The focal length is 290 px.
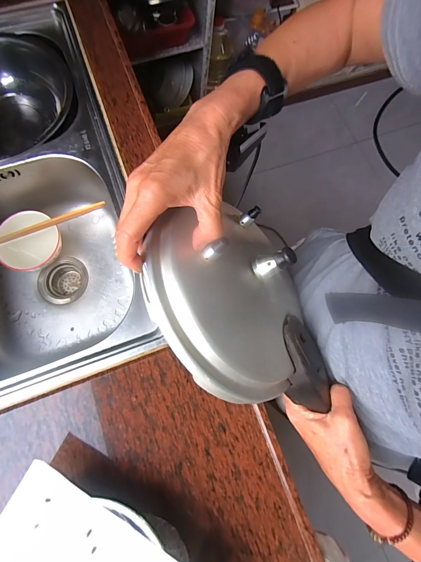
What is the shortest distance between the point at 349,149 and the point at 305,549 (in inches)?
65.76

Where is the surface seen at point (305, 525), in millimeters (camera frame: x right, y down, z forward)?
(116, 303, 418)

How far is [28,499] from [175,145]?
40.9cm

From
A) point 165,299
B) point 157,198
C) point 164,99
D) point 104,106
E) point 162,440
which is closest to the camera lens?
point 157,198

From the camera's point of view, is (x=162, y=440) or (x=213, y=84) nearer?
(x=162, y=440)

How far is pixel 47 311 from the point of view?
24.95 inches

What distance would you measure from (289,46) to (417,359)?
0.898ft

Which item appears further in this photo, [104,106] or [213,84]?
[213,84]

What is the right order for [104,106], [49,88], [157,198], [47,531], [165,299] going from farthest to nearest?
[49,88]
[104,106]
[47,531]
[165,299]
[157,198]

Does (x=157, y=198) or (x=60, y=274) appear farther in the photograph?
(x=60, y=274)

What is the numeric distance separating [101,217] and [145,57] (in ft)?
2.395

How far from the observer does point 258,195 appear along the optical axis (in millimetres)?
1565

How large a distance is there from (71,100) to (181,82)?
2.835 feet

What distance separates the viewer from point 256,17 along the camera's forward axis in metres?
1.104

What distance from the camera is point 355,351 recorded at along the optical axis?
0.980 ft

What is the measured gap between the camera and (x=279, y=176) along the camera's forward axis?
5.106 ft

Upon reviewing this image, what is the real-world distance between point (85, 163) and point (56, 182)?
10.7 cm

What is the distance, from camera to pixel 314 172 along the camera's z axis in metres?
1.583

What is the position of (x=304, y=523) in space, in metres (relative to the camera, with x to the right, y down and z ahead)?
(0.115, 0.300, 0.417)

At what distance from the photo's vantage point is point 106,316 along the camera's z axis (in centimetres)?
63.8

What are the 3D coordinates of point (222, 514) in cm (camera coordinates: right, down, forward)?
(1.1, 29.1, 41.0)

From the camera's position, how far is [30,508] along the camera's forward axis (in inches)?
13.27

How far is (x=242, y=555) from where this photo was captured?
0.404 m
